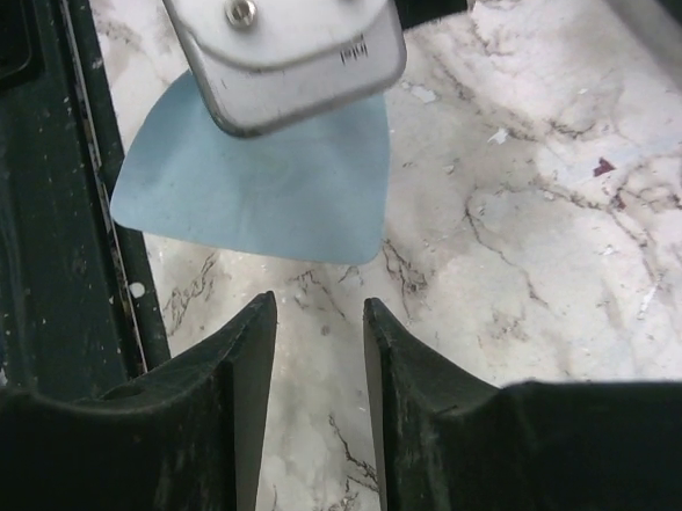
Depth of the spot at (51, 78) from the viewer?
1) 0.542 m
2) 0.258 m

2

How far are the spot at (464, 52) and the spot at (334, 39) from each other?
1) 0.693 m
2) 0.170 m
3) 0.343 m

2

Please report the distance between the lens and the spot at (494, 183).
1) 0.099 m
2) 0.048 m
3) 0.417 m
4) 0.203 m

4

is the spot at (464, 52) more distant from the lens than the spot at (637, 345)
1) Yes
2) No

1

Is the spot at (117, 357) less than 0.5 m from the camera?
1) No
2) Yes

2

